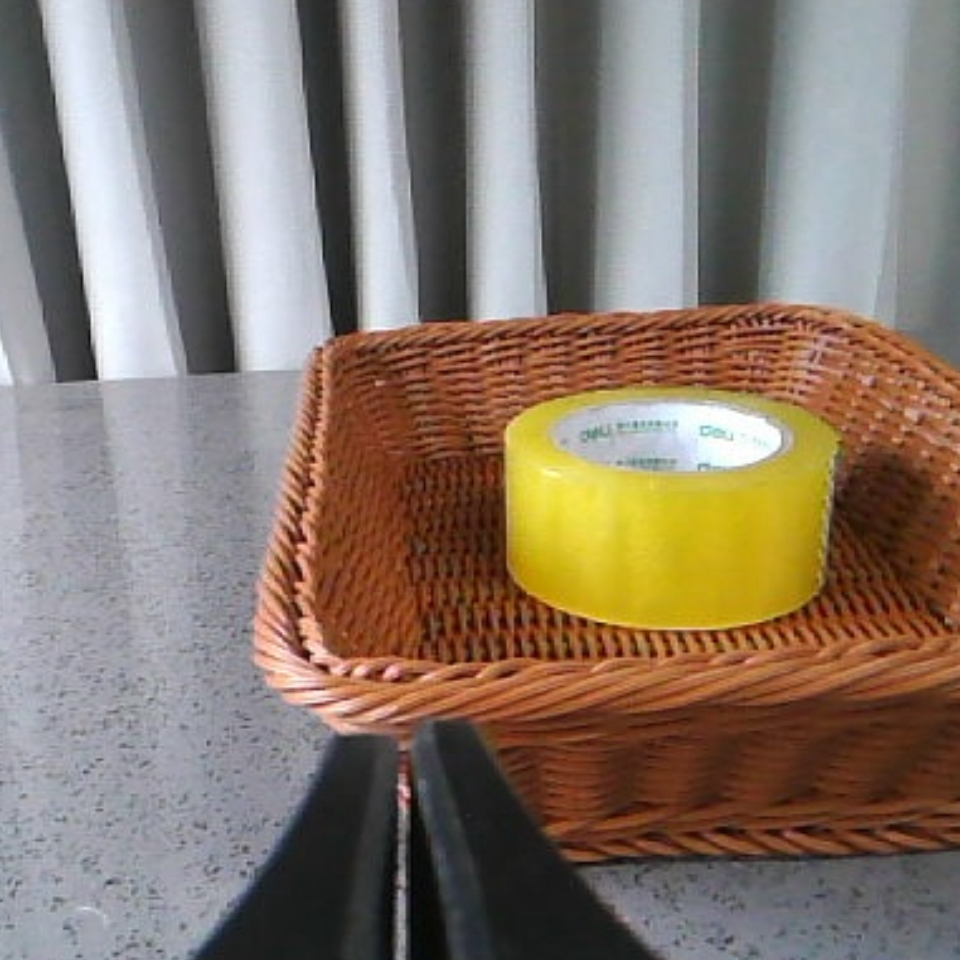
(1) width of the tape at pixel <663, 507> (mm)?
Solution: 107 millimetres wide.
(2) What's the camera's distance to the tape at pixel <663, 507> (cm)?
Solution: I'd say 38.1 centimetres.
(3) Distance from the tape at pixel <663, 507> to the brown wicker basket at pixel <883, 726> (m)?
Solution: The distance is about 0.115 metres.
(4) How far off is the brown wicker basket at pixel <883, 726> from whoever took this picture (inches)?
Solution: Its depth is about 11.1 inches.
